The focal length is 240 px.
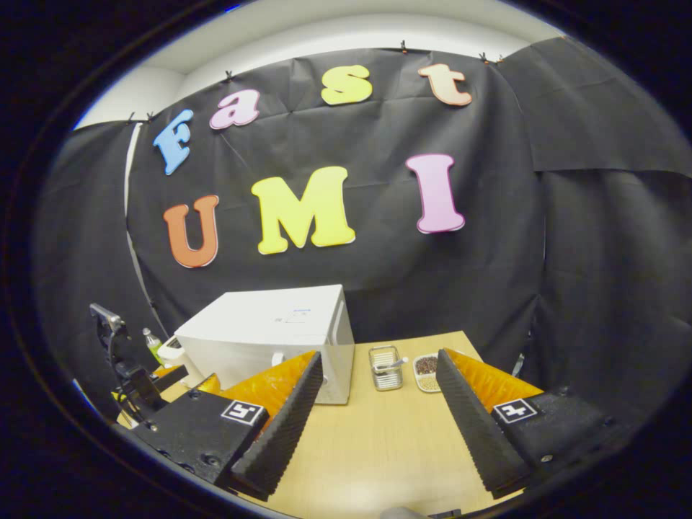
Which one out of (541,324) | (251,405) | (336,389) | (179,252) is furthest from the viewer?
(179,252)

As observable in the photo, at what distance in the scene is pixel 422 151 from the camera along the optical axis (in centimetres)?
70.9

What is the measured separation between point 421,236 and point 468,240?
0.588ft

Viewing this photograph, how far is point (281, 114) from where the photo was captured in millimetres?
715

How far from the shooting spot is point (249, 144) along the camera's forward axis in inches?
29.15

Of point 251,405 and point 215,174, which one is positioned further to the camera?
point 215,174

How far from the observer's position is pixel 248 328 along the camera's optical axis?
0.461m

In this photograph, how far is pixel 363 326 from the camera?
860 mm

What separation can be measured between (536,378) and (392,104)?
4.893 ft

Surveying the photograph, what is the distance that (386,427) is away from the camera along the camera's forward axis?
1.200 ft

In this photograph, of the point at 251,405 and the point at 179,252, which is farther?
the point at 179,252

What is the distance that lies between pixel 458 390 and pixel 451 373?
0.050ft

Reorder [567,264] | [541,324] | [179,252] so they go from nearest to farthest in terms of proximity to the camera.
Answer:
[567,264] → [541,324] → [179,252]

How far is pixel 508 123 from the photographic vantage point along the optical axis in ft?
1.967

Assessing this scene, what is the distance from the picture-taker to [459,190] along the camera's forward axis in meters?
0.711

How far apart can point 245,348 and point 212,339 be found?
3.86 inches

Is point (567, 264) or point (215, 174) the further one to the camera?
point (215, 174)

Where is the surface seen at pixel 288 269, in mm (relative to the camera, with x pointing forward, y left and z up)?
(838, 214, -43)

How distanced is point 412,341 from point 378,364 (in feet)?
0.605

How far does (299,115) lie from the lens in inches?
28.20

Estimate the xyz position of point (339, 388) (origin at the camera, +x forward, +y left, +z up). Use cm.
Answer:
(43.2, 2.2, -31.8)

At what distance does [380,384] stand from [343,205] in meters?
0.648

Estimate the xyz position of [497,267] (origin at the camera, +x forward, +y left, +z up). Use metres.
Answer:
(0.741, -0.573, -0.033)
